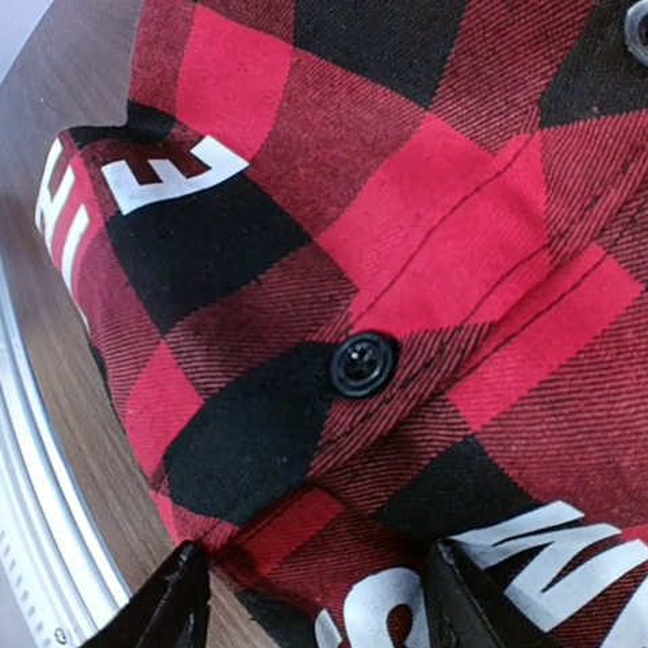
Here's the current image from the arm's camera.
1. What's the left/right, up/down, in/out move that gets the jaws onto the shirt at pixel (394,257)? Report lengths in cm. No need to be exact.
1 centimeter to the right, 6 centimeters up and 2 centimeters forward
